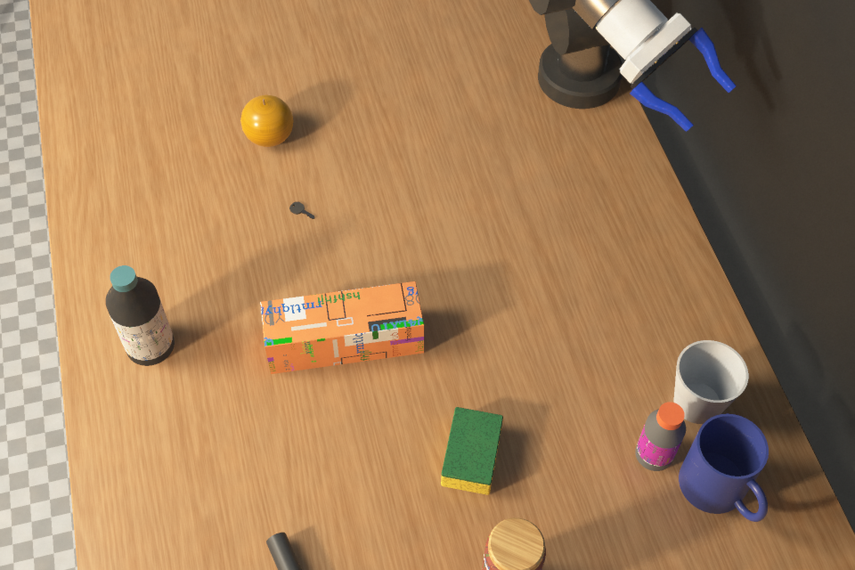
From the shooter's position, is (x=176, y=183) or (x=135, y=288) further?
(x=176, y=183)

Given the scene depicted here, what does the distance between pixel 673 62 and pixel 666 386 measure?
528mm

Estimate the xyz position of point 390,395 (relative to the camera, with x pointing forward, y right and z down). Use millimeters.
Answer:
(1392, -47, 142)

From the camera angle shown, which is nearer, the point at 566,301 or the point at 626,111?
the point at 566,301

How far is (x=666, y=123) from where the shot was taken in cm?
171.6

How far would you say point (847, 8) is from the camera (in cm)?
116.9

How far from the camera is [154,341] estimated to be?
137.4 cm

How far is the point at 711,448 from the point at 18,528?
1.419m

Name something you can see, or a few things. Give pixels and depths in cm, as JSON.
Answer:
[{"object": "bottle", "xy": [661, 437], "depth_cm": 127.1}]

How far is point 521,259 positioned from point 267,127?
16.26 inches

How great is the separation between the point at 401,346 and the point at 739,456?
440 mm

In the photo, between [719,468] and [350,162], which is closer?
[719,468]

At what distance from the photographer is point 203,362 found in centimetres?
141.7

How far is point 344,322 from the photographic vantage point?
1.369 meters

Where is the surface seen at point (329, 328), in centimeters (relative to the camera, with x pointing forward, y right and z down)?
(136.4, -12.4, 5.4)

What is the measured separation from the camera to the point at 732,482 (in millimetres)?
1229

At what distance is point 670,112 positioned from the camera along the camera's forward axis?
128.7 centimetres

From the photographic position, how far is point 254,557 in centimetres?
127.2
